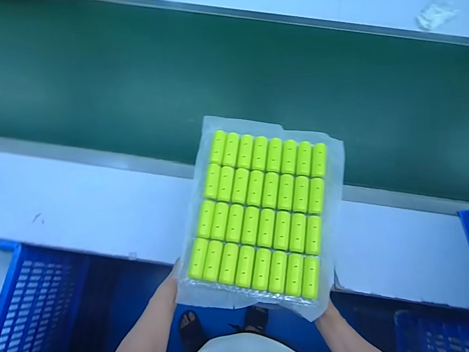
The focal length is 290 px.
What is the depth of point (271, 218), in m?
0.584
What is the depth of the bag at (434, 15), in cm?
107.7
